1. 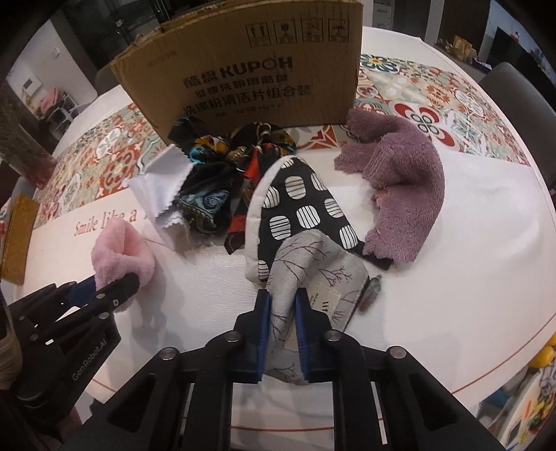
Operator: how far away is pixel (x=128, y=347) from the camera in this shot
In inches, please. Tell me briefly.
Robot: Roughly 6.5 inches.
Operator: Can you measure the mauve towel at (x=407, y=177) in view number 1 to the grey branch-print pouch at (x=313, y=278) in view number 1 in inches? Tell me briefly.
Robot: Just about 4.4 inches.
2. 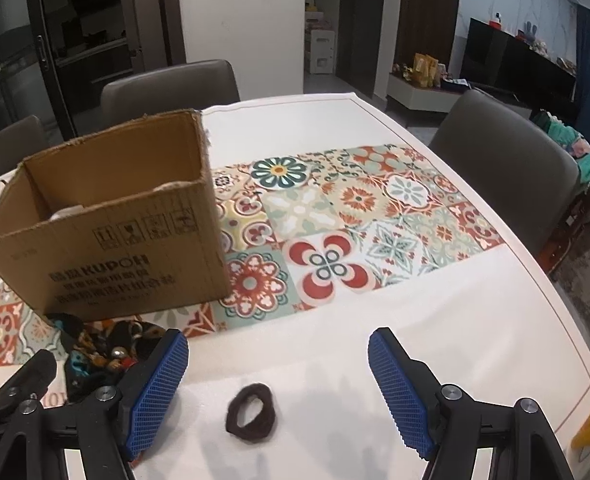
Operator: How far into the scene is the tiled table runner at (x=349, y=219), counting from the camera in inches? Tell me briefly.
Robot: Close to 15.8 inches.
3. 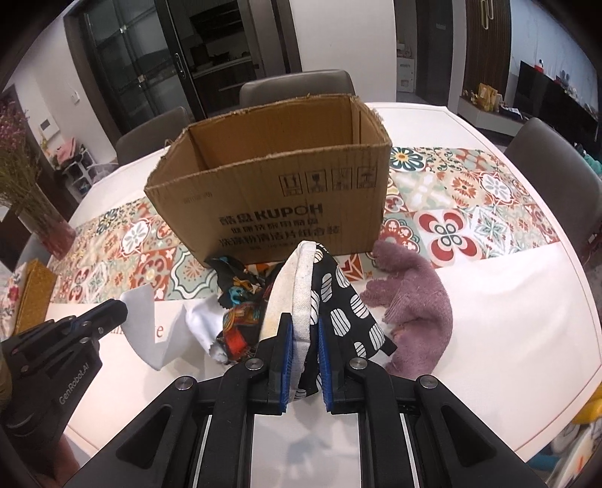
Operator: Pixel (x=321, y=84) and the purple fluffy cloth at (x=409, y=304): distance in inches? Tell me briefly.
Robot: Roughly 28.4 inches.
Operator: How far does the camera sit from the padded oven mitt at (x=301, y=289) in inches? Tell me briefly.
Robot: The depth is 4.7 inches.
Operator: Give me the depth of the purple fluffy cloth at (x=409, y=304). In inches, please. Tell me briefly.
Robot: That's 7.4 inches.
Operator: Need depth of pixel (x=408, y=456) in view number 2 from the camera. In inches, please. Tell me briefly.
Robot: The camera is 7.9 inches from pixel (x=408, y=456) in view number 2.
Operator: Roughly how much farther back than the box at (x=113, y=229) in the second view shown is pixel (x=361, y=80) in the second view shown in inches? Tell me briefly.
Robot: Just about 109.5 inches.
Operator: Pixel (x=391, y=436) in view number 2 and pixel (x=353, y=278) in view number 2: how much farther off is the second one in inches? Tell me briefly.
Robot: Close to 4.8 inches.
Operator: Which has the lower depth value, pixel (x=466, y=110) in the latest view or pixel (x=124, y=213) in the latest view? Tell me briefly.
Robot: Pixel (x=124, y=213) in the latest view is nearer.
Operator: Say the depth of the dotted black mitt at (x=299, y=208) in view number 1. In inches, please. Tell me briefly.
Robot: It's about 6.2 inches away.
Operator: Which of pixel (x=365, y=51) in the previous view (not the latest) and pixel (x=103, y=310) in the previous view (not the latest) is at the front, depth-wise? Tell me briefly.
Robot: It looks like pixel (x=103, y=310) in the previous view (not the latest) is nearer.
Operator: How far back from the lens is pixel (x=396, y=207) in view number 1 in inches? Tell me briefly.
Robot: The camera is 5.9 inches from pixel (x=396, y=207) in view number 1.
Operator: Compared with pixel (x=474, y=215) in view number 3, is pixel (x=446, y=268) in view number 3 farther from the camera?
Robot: no
